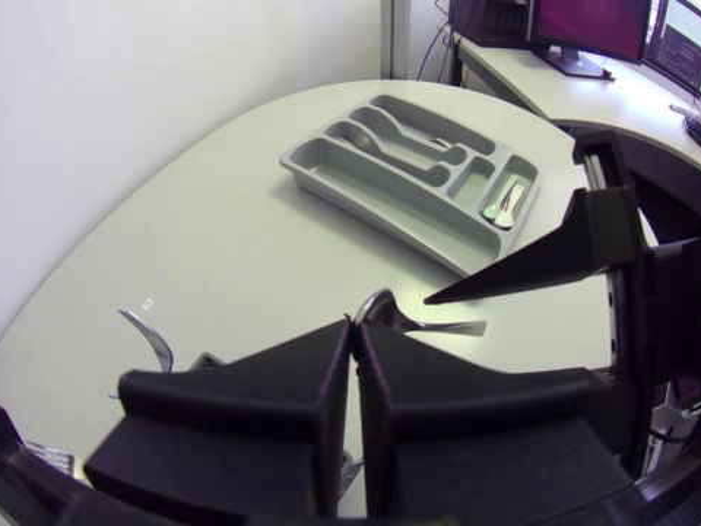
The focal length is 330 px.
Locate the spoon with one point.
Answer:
[376, 307]

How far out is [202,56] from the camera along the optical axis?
1.782 feet

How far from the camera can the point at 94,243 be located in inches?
19.21

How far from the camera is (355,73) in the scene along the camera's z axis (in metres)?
1.007

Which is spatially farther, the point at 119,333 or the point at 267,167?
the point at 267,167

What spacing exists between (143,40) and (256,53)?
29.9 cm

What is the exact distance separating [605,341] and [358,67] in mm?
1068

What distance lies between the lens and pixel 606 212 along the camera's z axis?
3.68 inches

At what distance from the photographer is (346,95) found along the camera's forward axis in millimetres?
712

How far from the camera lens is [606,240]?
93mm

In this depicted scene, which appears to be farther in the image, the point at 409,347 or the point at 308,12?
the point at 308,12

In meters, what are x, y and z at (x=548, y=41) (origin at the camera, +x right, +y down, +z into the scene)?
(0.637, -0.693, 0.741)

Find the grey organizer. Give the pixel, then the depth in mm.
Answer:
(402,158), 525 mm

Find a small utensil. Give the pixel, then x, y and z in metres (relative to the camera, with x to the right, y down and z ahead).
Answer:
[504, 218], at (0.229, -0.063, 0.451)

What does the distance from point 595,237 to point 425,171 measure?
43.5 cm

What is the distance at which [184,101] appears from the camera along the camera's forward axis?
22.58 inches

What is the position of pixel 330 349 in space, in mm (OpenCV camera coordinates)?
(-4, 20, 72)

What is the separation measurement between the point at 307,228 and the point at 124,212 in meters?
0.379

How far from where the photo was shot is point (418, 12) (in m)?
0.979

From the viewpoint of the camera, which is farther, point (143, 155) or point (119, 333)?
point (143, 155)
